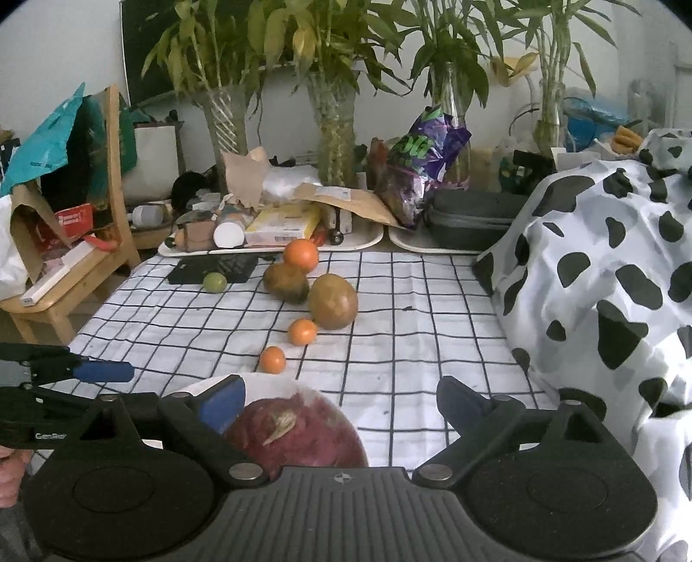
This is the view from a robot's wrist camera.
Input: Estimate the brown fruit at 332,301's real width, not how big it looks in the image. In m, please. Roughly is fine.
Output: Close to 0.05 m.
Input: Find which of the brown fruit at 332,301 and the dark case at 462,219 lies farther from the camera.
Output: The dark case is farther.
